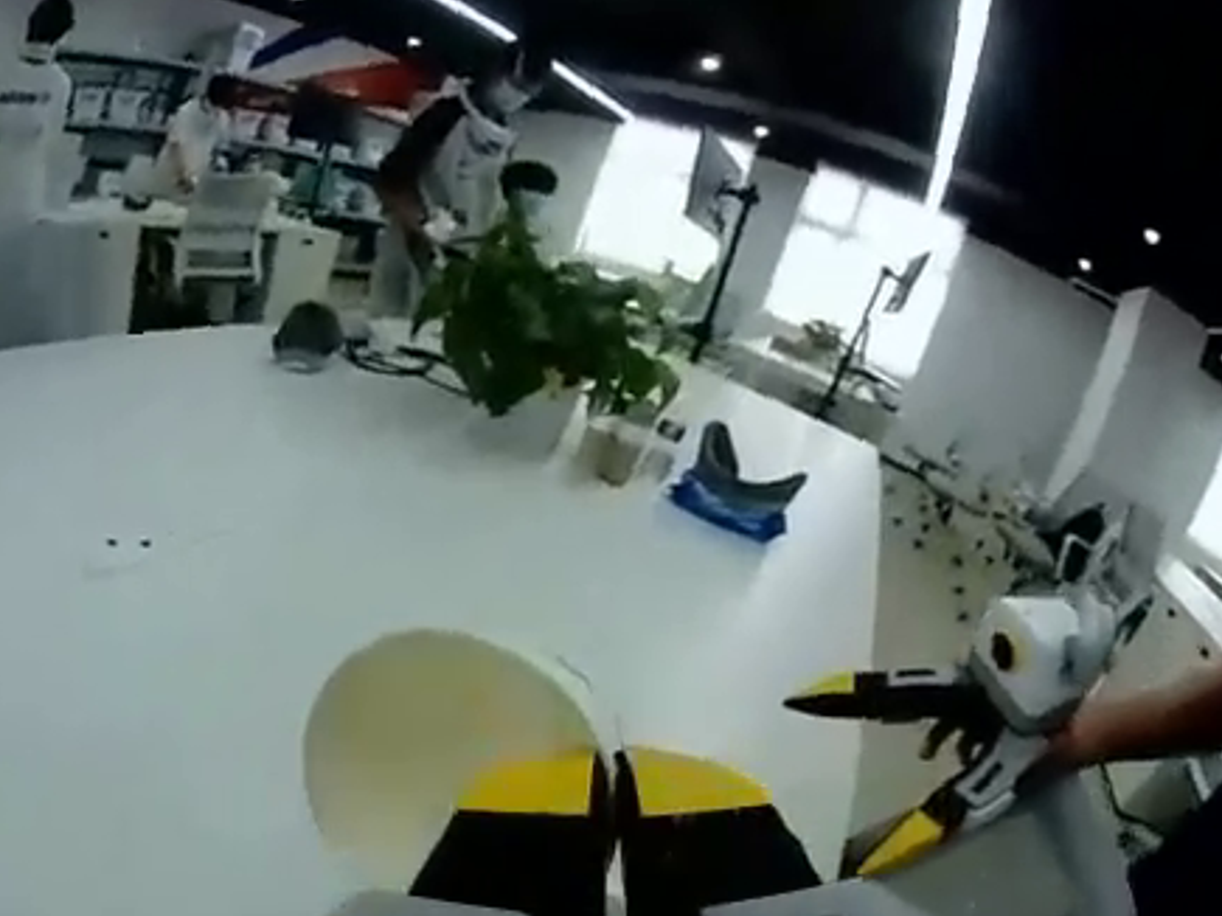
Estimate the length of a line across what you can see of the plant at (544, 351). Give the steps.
Actual size ≈ 22.2 cm
Opposite edges: (514, 407), (589, 268)
Apparent size = √((589 − 514)² + (407 − 268)²) = 158 px
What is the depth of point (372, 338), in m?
1.093
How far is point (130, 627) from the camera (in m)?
0.322
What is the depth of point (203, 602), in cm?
38.1
